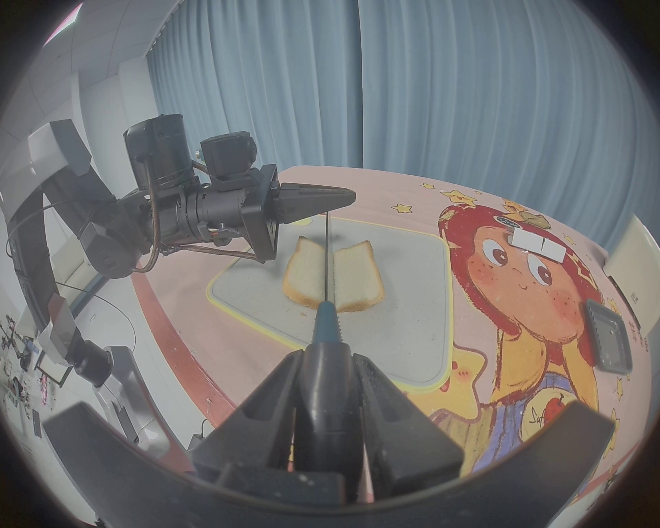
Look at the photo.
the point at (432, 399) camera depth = 9.7 centimeters.
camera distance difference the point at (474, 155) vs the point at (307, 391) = 56.0 centimeters.
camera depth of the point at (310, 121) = 90.9 centimeters.
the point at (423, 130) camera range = 69.3 centimeters.
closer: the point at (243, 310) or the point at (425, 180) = The point at (243, 310).
